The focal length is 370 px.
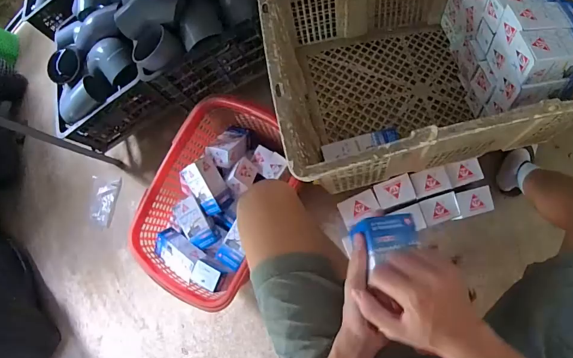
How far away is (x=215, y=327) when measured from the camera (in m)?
0.979

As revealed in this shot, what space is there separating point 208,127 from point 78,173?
1.820 feet

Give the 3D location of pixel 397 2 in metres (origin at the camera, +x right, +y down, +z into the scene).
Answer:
(0.194, -0.348, 0.630)

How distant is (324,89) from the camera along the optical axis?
690 mm

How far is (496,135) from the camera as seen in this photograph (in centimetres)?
48.6

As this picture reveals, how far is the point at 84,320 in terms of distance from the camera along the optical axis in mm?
1091

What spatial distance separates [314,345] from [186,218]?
0.537 metres

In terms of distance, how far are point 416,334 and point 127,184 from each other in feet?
3.486

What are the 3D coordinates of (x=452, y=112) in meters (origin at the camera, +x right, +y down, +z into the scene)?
(0.304, -0.133, 0.632)

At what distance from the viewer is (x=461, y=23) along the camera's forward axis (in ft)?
1.924

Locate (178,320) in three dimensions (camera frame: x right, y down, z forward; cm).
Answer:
(-33.4, 40.1, 99.9)

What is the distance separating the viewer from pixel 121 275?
3.557 feet

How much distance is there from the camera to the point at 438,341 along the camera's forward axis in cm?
31.1

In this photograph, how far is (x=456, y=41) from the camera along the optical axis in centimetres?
62.9

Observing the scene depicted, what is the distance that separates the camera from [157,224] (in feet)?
2.892
